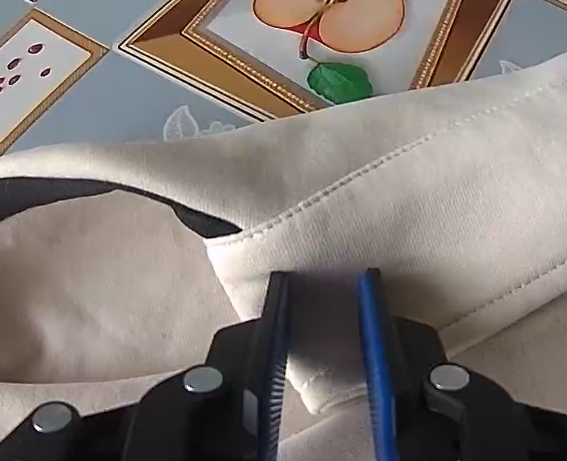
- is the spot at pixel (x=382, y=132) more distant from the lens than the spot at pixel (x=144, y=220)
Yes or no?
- no
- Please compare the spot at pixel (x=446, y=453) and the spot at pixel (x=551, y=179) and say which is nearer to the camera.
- the spot at pixel (x=446, y=453)
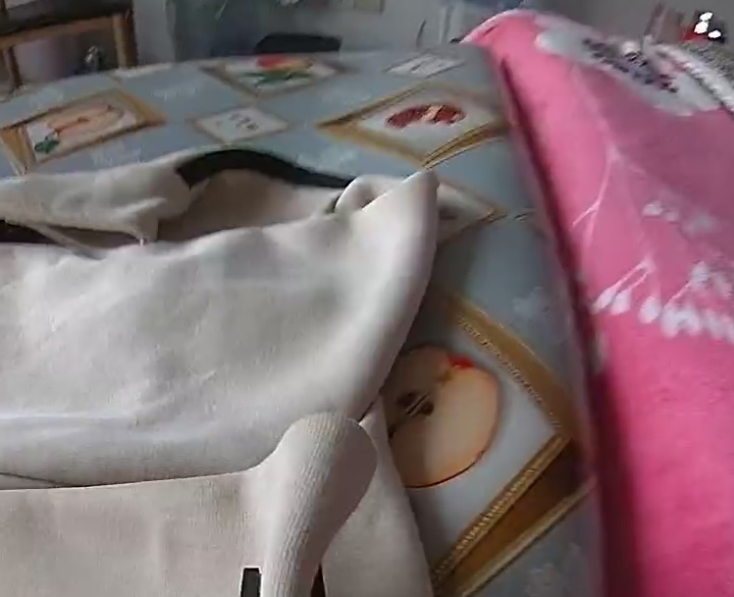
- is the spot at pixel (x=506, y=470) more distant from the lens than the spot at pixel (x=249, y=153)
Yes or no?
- no
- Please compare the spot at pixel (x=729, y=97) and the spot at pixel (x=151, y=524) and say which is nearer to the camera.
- the spot at pixel (x=151, y=524)
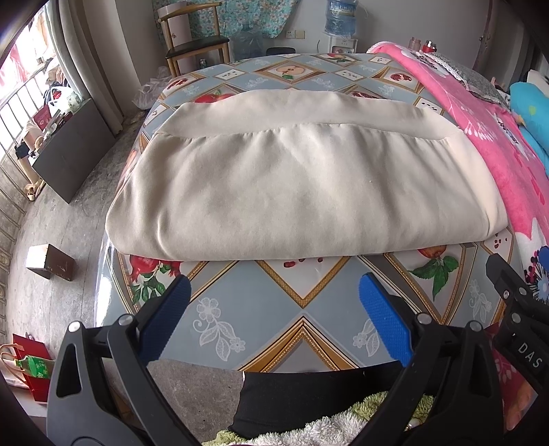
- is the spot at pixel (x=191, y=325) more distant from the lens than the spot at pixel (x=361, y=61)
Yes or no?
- no
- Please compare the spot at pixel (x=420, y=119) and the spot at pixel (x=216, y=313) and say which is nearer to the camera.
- the spot at pixel (x=216, y=313)
